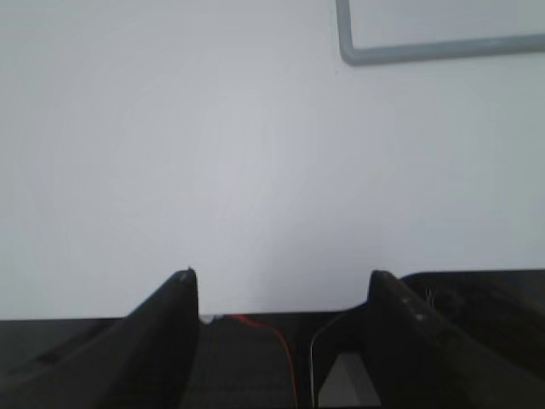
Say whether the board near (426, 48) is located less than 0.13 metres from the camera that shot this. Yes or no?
No.
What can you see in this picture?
A large, mostly bare pale surface with part of a grey outline at the top right fills most of the view, with two dark gripper fingers and some cables in the dark area along the bottom.
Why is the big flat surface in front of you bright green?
It isn't green; it's white or pale grey.
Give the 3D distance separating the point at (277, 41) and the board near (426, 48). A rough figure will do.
0.11 metres.
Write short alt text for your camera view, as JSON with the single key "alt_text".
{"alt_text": "Two dark gripper fingers in front of a plain pale surface, with cables in the dark area below its edge"}
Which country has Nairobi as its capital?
Nairobi is the capital of Kenya.
